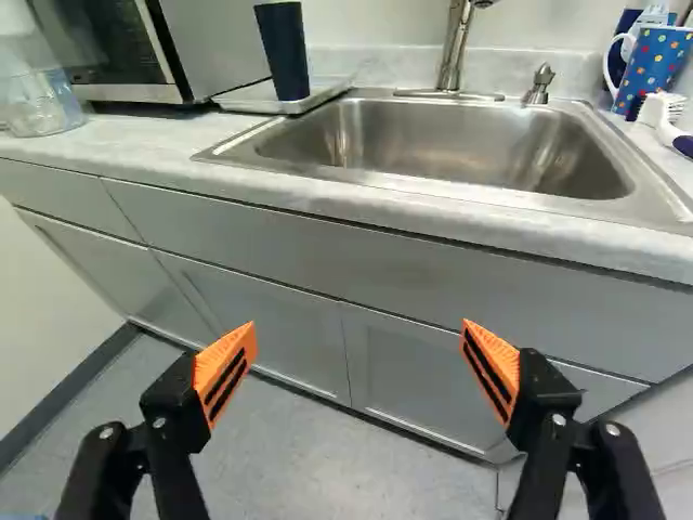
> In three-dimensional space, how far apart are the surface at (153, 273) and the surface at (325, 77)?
71 cm
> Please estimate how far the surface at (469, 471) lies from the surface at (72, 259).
146 cm
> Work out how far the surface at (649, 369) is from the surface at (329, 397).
78 cm
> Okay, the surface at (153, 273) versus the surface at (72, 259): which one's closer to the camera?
the surface at (153, 273)
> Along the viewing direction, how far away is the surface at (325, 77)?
73 cm
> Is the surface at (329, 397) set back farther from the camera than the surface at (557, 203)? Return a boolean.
true
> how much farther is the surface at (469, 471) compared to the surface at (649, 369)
48 cm
